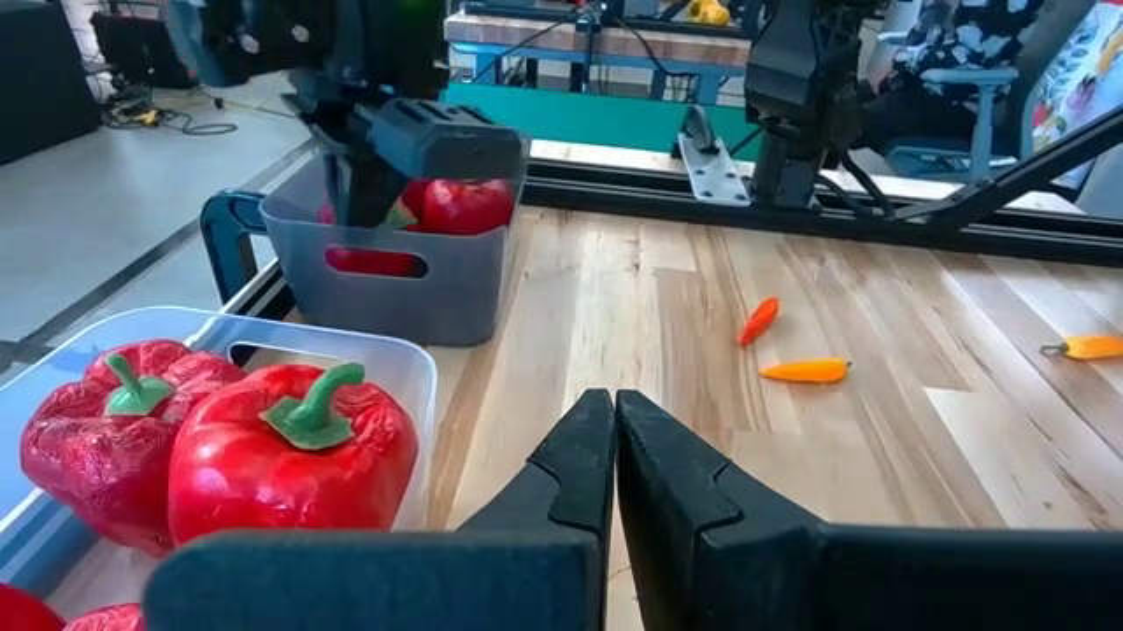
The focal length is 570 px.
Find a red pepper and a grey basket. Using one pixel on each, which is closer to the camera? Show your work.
Red pepper: at (102, 426), depth ≈ 18.8 cm
Grey basket: at (439, 307), depth ≈ 32.3 cm
Depths: 18.8 < 32.3
Closer: red pepper
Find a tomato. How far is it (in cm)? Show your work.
Location: (469, 207)
Edge pixels: (425, 206), (513, 206)
Size in the image = 513 - 425 = 88 px
Real size ≈ 5.9 cm
Distance from the camera = focal length · real size / size in the image = 570 · 5.9 / 88 = 38.2 cm
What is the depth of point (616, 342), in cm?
36.8
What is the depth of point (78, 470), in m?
0.18
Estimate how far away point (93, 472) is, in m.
0.18
